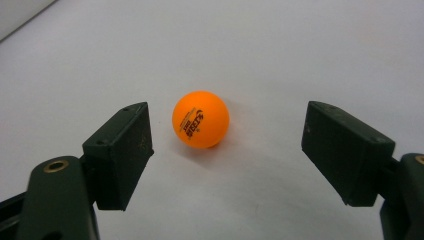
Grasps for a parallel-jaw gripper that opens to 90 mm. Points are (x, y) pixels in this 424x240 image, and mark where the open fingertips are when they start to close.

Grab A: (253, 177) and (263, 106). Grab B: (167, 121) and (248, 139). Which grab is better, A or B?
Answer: B

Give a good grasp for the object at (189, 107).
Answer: [[167, 146], [243, 114]]

